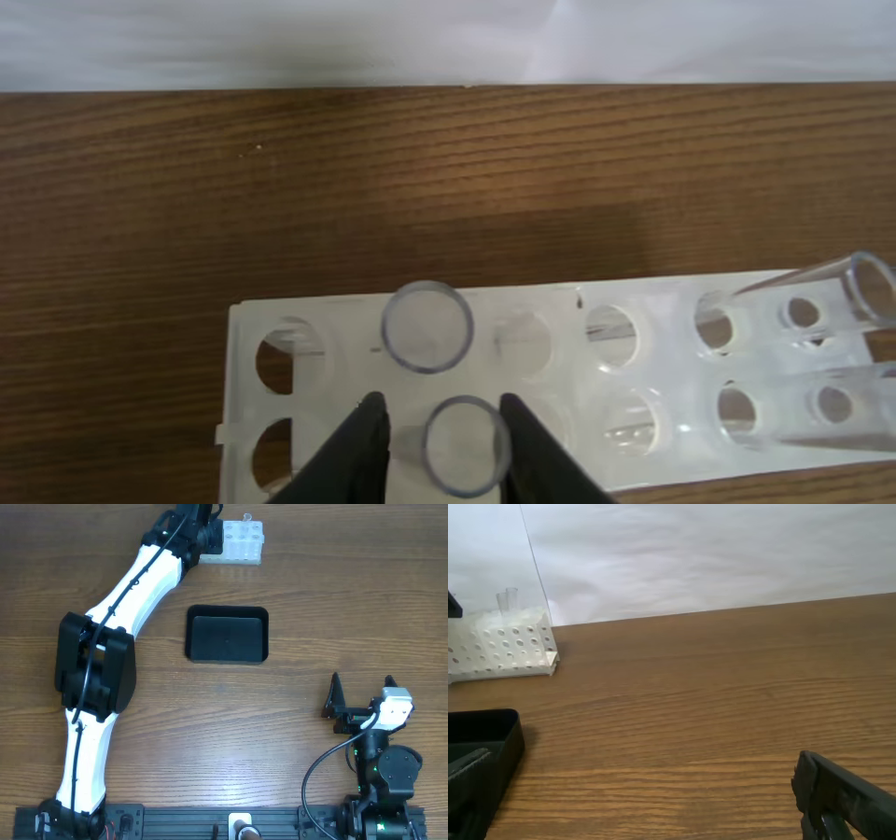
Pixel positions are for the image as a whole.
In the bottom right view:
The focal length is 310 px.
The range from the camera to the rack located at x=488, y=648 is 0.434 m.
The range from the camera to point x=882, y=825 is 0.067 m.
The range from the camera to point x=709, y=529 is 0.543 m.
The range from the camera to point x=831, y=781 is 0.083 m.
